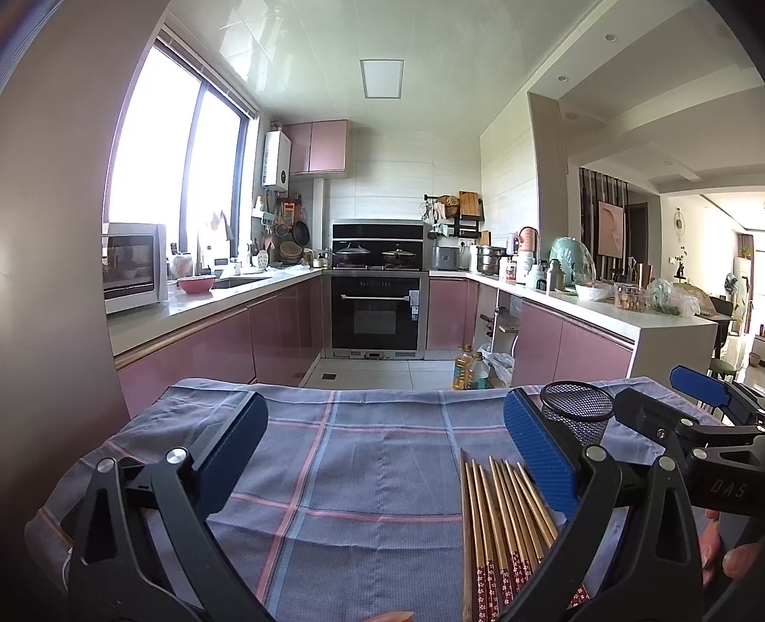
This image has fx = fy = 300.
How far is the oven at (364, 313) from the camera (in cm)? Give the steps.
Actual span ≈ 82.4 cm
Edges: (331, 313), (426, 315)
Span in the image = √((426 − 331)² + (315 − 313)²) = 95 px
Depth = focal length × actual span ÷ span in the image = 300 × 82.4 ÷ 95 = 260.2 cm
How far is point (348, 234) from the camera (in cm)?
281.1
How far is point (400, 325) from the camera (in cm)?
254.4
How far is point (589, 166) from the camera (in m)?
2.769
